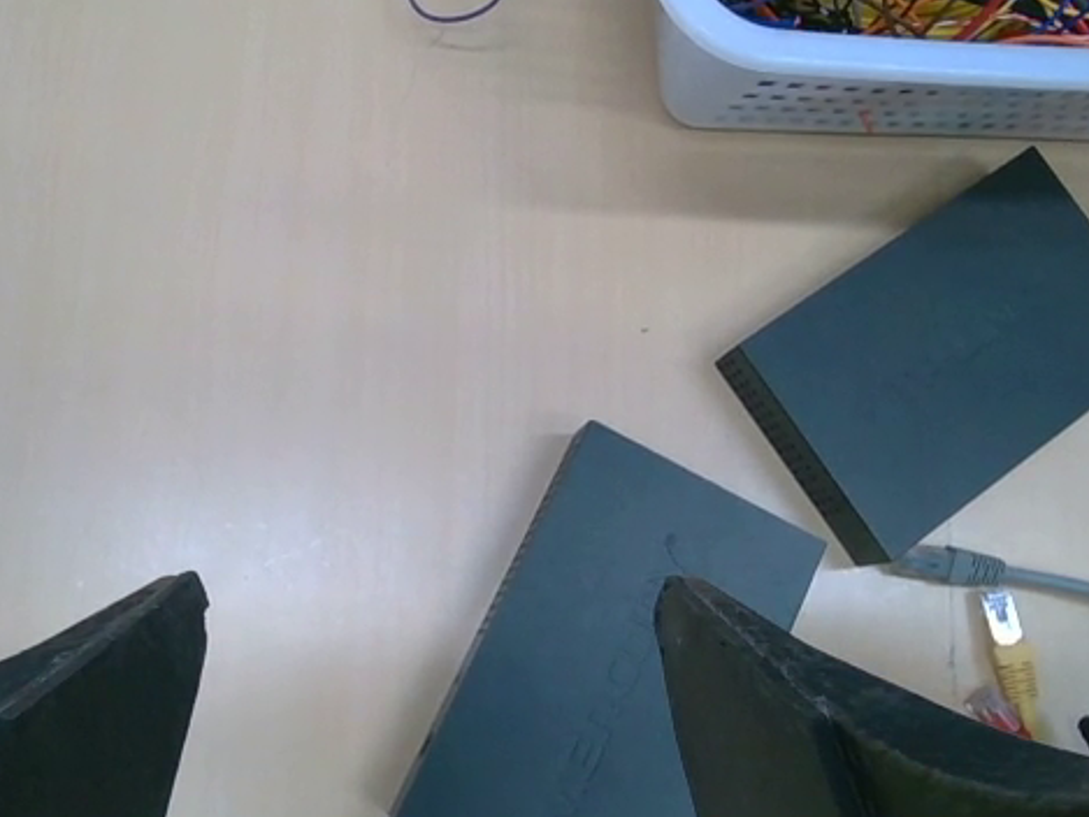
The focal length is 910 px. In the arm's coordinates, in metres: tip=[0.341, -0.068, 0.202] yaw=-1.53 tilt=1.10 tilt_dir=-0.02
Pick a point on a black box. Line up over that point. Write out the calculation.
Black box: at (544, 781)
Spot straight below the gripper: (397, 641)
Error right in the picture ≈ 0.050 m
Error up in the picture ≈ -0.048 m
Picture right, in the arm's axes = (cos(yaw), sin(yaw)) = (cos(-1.53), sin(-1.53)) = (0.041, -0.999)
Picture up, in the arm's axes = (-sin(yaw), cos(yaw)) = (0.999, 0.041)
Move = error right * picture right + error up * picture up = 0.050 * (0.041, -0.999) + (-0.048) * (0.999, 0.041) = (-0.046, -0.052) m
Target = tip + move = (0.341, -0.068) + (-0.046, -0.052) = (0.295, -0.120) m
Length of the move = sqrt((-0.046)^2 + (-0.052)^2) = 0.069 m
Lined up before the move (within 0.02 m)? 0.069 >= 0.02, so no
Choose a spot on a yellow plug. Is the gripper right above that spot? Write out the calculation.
Yellow plug: at (1013, 660)
Spot straight below the gripper: (397, 641)
Error right in the picture ≈ 0.238 m
Error up in the picture ≈ -0.009 m
Picture right, in the arm's axes = (cos(yaw), sin(yaw)) = (cos(-1.53), sin(-1.53)) = (0.041, -0.999)
Picture up, in the arm's axes = (-sin(yaw), cos(yaw)) = (0.999, 0.041)
Move = error right * picture right + error up * picture up = 0.238 * (0.041, -0.999) + (-0.009) * (0.999, 0.041) = (0.001, -0.238) m
Target = tip + move = (0.341, -0.068) + (0.001, -0.238) = (0.342, -0.306) m
Length of the move = sqrt(0.001^2 + (-0.238)^2) = 0.238 m
Lined up (within 0.02 m)? 0.238 >= 0.02, so no
